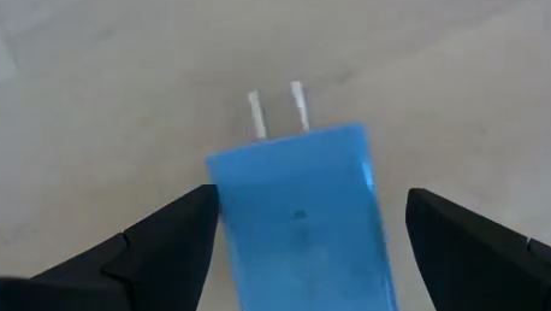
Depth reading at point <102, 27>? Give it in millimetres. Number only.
127

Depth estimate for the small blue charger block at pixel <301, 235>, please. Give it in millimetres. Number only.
107

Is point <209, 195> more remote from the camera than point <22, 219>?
No.

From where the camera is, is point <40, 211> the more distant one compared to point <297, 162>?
Yes.

